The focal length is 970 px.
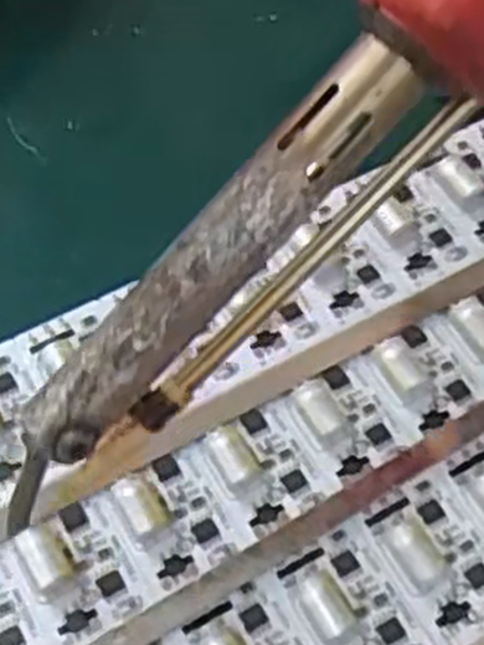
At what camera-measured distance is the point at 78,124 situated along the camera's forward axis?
25.8 centimetres

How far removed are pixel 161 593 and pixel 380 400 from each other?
67 millimetres

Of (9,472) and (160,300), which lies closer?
(160,300)

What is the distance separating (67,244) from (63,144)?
0.032 m

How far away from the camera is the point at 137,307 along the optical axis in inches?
6.07

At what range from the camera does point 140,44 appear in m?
0.277

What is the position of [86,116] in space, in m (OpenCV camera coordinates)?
(-0.043, -0.057, 0.261)

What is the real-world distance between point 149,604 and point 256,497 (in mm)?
32

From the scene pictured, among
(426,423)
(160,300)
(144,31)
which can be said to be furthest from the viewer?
(144,31)

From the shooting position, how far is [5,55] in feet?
0.879

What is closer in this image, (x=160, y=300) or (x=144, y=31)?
(x=160, y=300)

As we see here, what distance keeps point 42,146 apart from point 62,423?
117 millimetres

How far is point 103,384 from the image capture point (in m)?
0.157

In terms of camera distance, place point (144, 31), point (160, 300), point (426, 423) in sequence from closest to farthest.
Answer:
point (160, 300) → point (426, 423) → point (144, 31)

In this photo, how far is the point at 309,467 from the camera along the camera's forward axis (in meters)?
0.218

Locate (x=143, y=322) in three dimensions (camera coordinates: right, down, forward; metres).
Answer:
(-0.016, 0.000, 0.154)

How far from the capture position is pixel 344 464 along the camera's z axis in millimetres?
219

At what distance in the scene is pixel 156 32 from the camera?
278 mm

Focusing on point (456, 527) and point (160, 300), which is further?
point (456, 527)

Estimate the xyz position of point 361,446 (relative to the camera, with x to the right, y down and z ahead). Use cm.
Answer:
(2.6, 2.7, 22.1)

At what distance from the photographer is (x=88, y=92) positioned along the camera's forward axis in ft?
0.871
